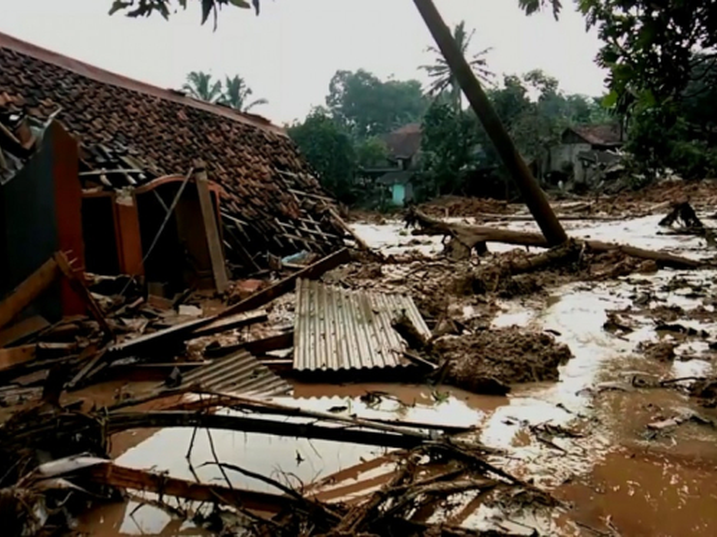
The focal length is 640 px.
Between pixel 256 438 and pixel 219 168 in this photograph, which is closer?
pixel 256 438

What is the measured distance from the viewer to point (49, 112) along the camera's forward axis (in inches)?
327

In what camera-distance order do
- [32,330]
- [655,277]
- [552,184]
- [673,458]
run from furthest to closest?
[552,184] → [655,277] → [32,330] → [673,458]

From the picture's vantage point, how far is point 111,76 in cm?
1194

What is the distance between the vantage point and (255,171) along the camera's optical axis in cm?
1327

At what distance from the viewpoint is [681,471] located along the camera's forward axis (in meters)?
3.16

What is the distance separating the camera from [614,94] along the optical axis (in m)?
6.08

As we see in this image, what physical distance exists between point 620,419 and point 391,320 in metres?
2.34

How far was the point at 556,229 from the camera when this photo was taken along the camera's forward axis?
11.6 m

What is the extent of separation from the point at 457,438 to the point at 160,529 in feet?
5.49

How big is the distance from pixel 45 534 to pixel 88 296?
6.37 ft

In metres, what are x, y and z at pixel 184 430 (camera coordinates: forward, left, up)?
(3.77, 1.04, -0.96)

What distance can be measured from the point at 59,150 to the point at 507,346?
4.34 metres

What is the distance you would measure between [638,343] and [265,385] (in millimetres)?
3313

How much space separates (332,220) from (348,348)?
30.7 feet

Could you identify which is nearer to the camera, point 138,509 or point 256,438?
point 138,509

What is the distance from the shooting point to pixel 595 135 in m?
39.6

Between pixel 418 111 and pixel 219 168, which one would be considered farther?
pixel 418 111

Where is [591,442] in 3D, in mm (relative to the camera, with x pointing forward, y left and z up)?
(3532, -1244, -937)

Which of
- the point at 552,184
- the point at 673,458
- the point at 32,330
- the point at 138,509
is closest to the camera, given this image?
the point at 138,509

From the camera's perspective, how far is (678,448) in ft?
11.3

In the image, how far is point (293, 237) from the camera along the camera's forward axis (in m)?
12.0

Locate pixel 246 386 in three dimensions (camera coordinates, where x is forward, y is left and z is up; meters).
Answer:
(4.37, 0.77, -0.81)
